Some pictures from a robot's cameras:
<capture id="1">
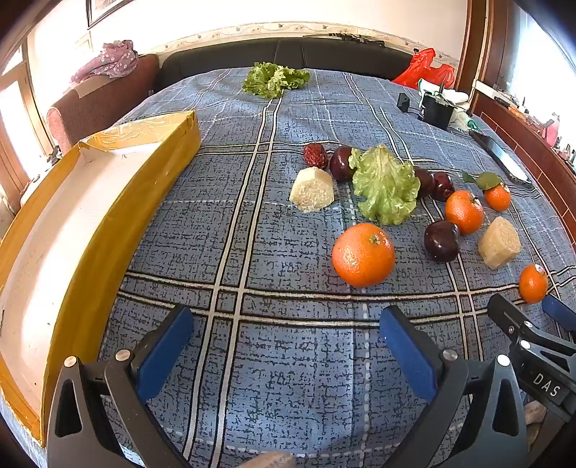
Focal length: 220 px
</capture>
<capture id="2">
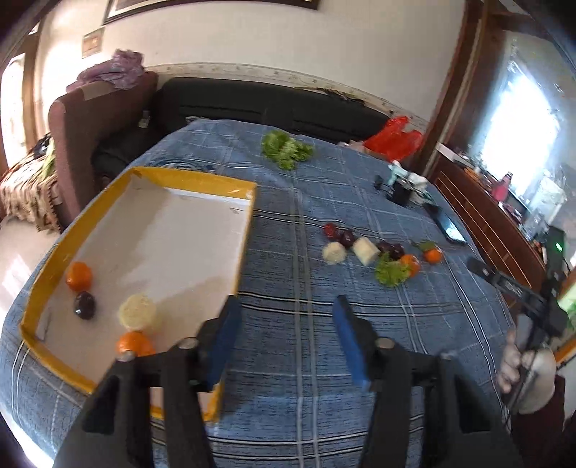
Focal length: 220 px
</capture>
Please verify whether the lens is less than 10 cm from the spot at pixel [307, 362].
No.
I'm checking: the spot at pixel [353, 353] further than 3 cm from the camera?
Yes.
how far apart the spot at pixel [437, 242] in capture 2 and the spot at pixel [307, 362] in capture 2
40.8 cm.
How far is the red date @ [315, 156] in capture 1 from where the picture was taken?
17.8 cm.
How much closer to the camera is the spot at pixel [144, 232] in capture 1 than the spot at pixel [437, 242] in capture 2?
27.2 cm.
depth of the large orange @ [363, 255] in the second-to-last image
10.6 cm.
